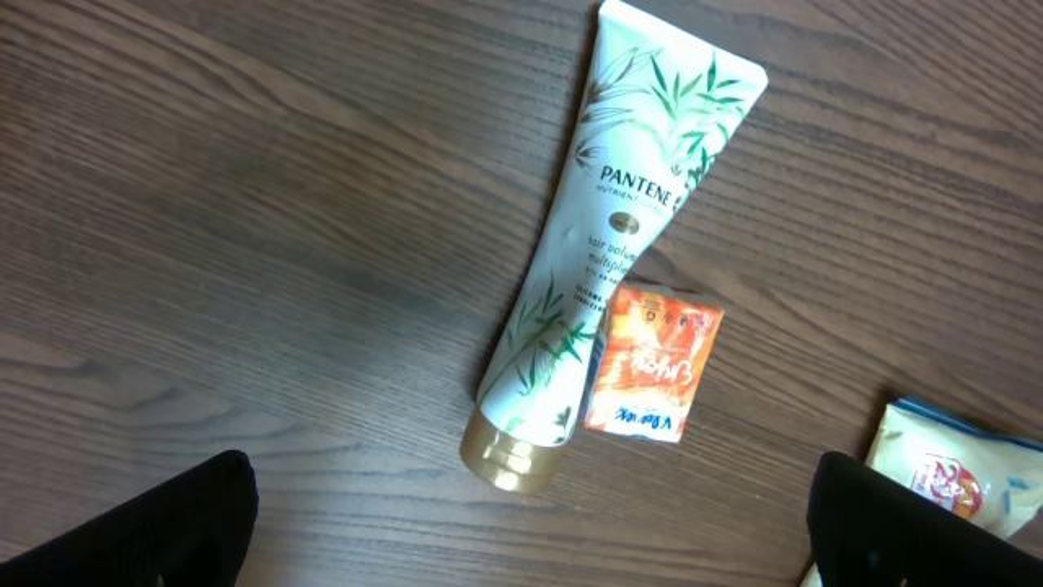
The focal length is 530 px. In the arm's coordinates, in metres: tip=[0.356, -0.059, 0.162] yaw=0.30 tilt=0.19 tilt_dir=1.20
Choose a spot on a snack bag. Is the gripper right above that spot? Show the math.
Snack bag: at (972, 470)
Spot straight below the gripper: (479, 258)
Offset right in the picture: about 0.286 m
Offset up in the picture: about -0.127 m
Picture right, in the arm's axes = (cos(yaw), sin(yaw)) = (cos(0.30), sin(0.30)) = (0.955, 0.296)
Picture up, in the arm's axes = (-sin(yaw), cos(yaw)) = (-0.296, 0.955)
Move = offset right * picture right + offset up * picture up = 0.286 * (0.955, 0.296) + (-0.127) * (-0.296, 0.955) = (0.311, -0.037) m
Goal = tip + move = (0.356, -0.059) + (0.311, -0.037) = (0.667, -0.096) m
Distance to move = sqrt(0.311^2 + (-0.037)^2) = 0.313 m
Lined up (within 0.02 m)? 0.313 >= 0.02, so no
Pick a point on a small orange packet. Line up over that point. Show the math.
Small orange packet: at (660, 325)
Spot straight below the gripper: (479, 258)
Offset right in the picture: about 0.083 m
Offset up in the picture: about -0.026 m
Picture right, in the arm's axes = (cos(yaw), sin(yaw)) = (cos(0.30), sin(0.30)) = (0.955, 0.296)
Picture up, in the arm's axes = (-sin(yaw), cos(yaw)) = (-0.296, 0.955)
Move = offset right * picture right + offset up * picture up = 0.083 * (0.955, 0.296) + (-0.026) * (-0.296, 0.955) = (0.087, 0.000) m
Goal = tip + move = (0.356, -0.059) + (0.087, 0.000) = (0.443, -0.059) m
Distance to move = sqrt(0.087^2 + 0.000^2) = 0.087 m
Lined up already (within 0.02 m)? 0.087 >= 0.02, so no
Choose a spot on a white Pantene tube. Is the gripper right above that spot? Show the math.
White Pantene tube: at (672, 92)
Spot straight below the gripper: (479, 258)
Offset right in the picture: about 0.078 m
Offset up in the picture: about 0.075 m
Picture right, in the arm's axes = (cos(yaw), sin(yaw)) = (cos(0.30), sin(0.30)) = (0.955, 0.296)
Picture up, in the arm's axes = (-sin(yaw), cos(yaw)) = (-0.296, 0.955)
Move = offset right * picture right + offset up * picture up = 0.078 * (0.955, 0.296) + 0.075 * (-0.296, 0.955) = (0.052, 0.095) m
Goal = tip + move = (0.356, -0.059) + (0.052, 0.095) = (0.408, 0.036) m
Distance to move = sqrt(0.052^2 + 0.095^2) = 0.108 m
Lined up (within 0.02 m)? 0.108 >= 0.02, so no
